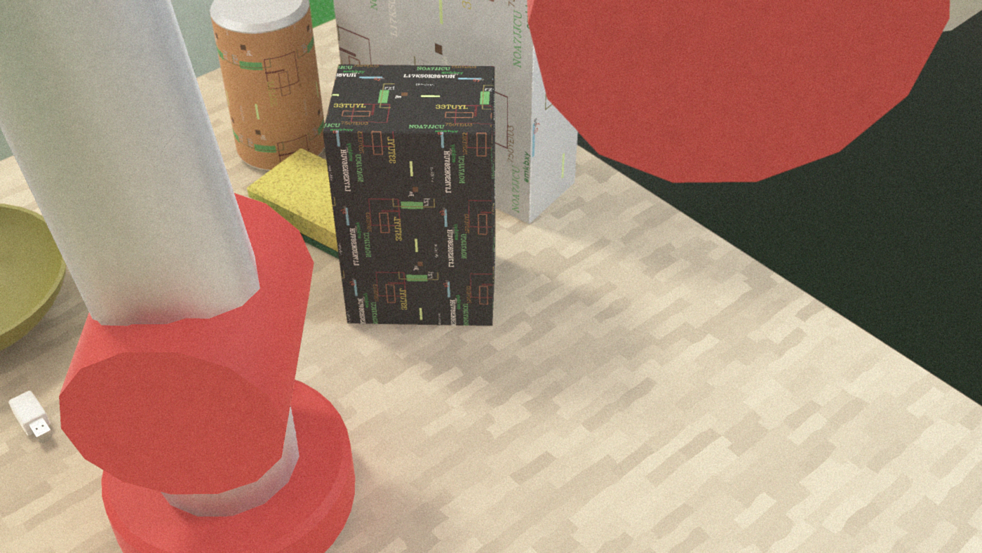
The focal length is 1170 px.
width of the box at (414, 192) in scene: 9.2 cm
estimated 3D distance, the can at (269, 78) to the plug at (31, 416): 27.0 cm
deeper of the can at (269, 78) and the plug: the can
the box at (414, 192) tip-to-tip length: 16.0 cm
